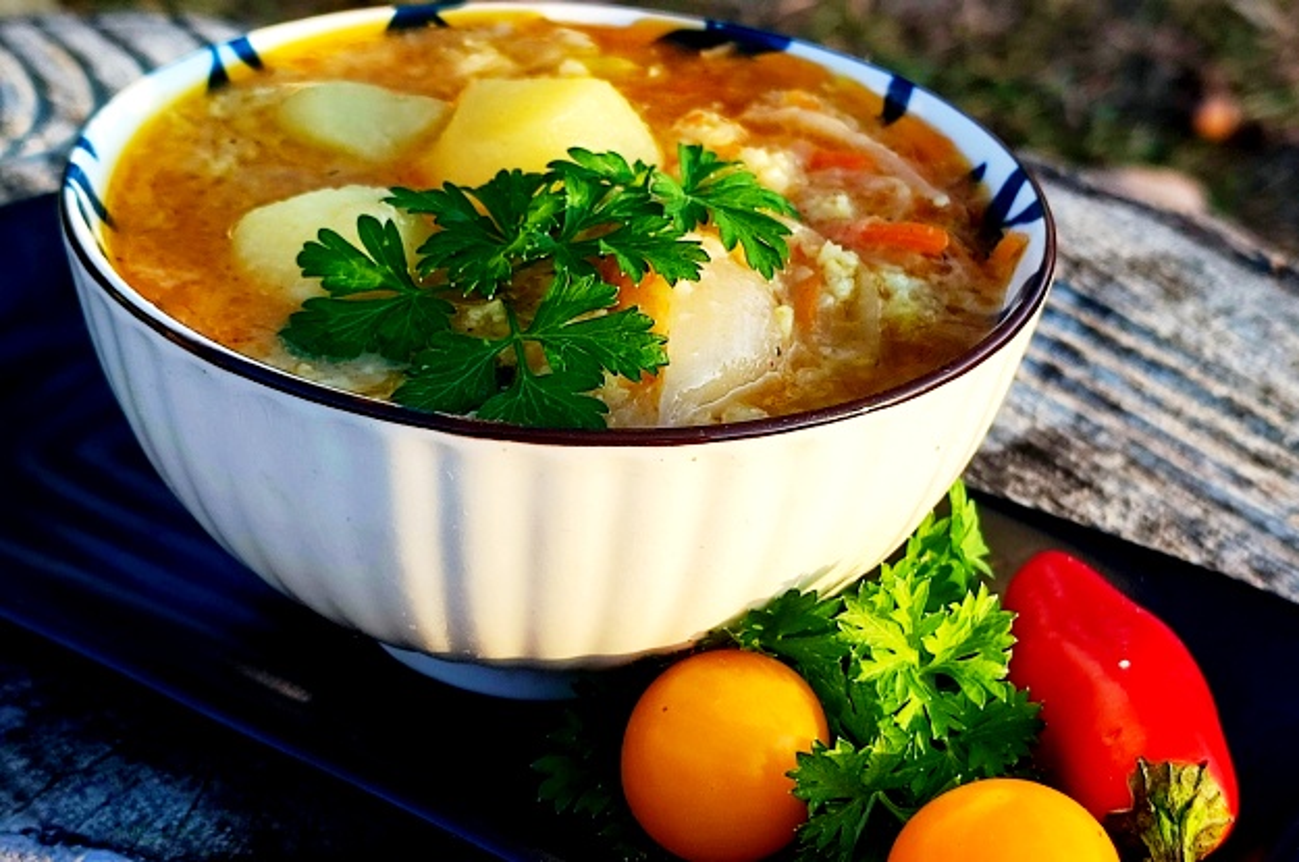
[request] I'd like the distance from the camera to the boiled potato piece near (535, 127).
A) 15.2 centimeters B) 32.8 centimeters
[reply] B)
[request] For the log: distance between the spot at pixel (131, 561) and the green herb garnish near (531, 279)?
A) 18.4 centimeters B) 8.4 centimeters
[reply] B)
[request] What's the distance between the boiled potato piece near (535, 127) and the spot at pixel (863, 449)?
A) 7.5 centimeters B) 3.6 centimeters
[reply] A)
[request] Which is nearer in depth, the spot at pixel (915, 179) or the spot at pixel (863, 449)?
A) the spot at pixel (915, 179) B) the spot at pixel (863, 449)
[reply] B)
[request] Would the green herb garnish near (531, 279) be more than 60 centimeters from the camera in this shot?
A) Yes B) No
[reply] B)
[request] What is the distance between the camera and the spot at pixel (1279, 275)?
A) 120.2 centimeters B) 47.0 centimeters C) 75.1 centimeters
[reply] B)
